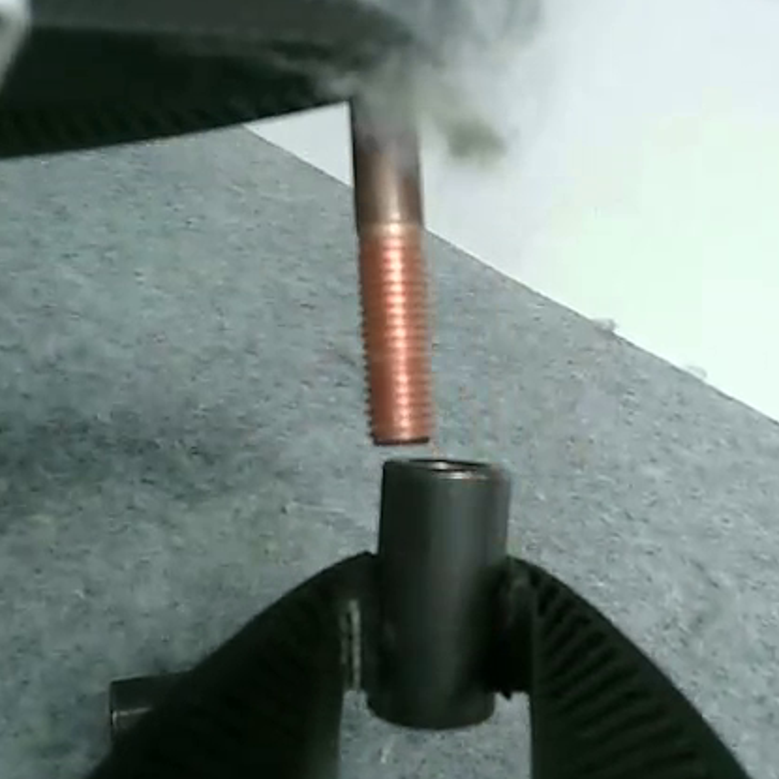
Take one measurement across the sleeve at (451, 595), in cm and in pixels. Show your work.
Actual size ~ 1.8 cm
Endpoints: (372, 588), (497, 599)
Size in pixels = sqrt((497 - 372)**2 + (599 - 588)**2) = 125 px
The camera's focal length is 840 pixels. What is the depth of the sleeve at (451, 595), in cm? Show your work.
Depth = focal length * actual size / size in pixels = 840 * 1.8 / 125 = 12.1 cm
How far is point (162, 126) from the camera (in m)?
0.122
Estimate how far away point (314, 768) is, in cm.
8.9
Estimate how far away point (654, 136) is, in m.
0.472
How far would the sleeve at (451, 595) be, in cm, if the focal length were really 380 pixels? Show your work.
Depth = focal length * actual size / size in pixels = 380 * 1.8 / 125 = 5.5 cm
